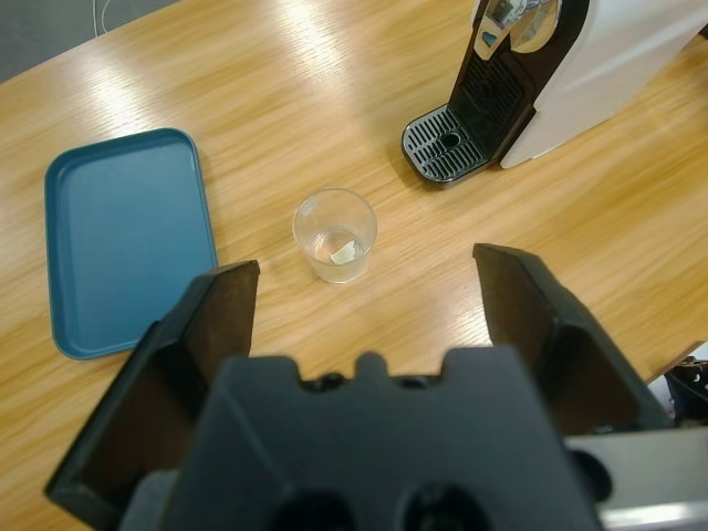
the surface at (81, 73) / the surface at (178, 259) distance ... 287 millimetres
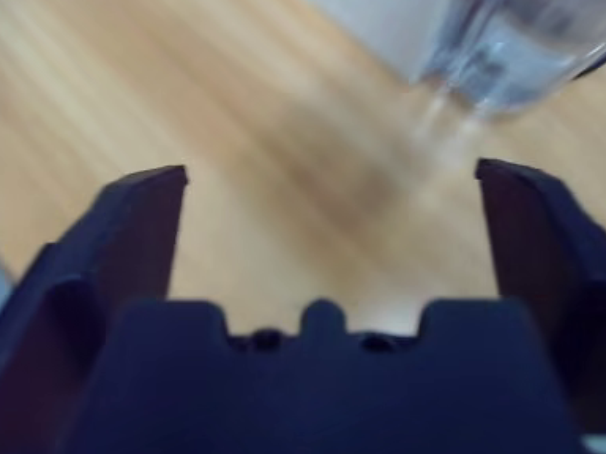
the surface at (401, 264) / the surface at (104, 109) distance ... 221 millimetres
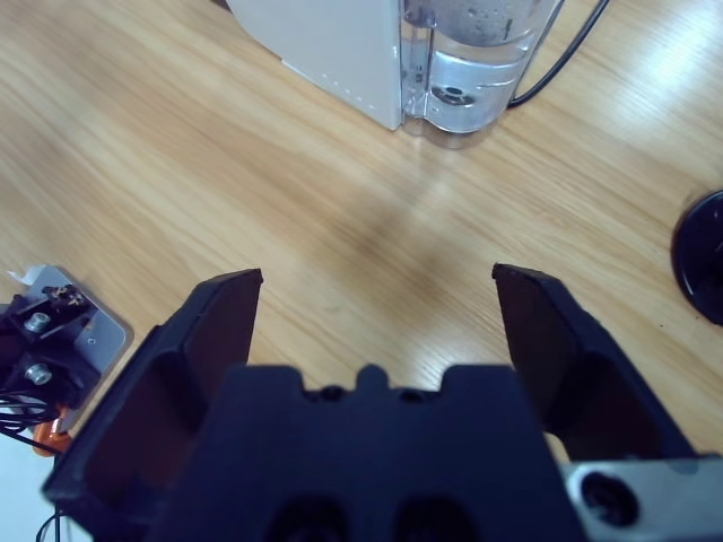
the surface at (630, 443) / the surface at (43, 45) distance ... 551 millimetres
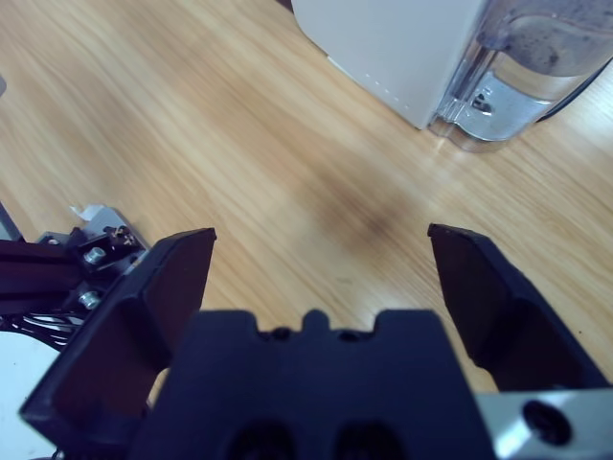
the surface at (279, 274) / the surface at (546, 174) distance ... 257 millimetres
